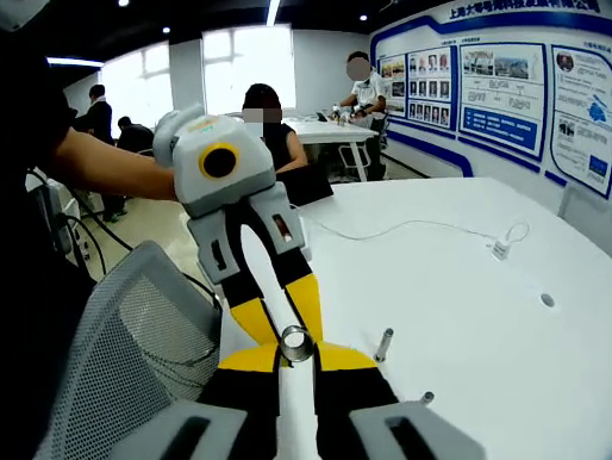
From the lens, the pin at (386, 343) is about 26.6 centimeters away.
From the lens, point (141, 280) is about 26.2 centimeters away.
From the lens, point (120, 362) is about 19.0 centimeters away.
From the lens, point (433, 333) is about 31.3 centimeters away.
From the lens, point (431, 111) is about 279.0 centimeters away.
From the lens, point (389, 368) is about 27.2 centimeters away.
